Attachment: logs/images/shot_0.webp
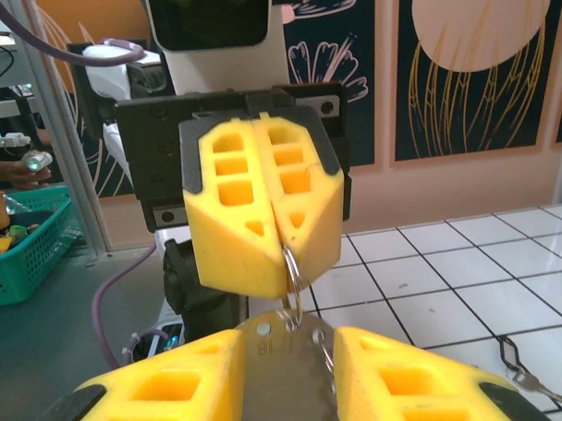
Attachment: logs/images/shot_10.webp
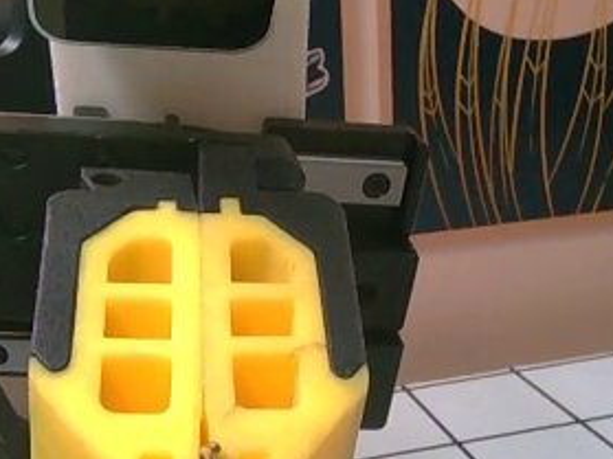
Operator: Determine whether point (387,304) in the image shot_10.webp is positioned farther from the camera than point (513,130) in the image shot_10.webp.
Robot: no
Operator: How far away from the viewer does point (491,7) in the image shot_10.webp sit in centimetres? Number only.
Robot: 78
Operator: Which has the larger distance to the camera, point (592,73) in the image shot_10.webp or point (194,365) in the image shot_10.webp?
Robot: point (592,73) in the image shot_10.webp
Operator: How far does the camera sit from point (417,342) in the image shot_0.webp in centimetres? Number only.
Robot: 45
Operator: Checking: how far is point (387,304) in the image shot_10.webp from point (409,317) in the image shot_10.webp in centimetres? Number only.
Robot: 64
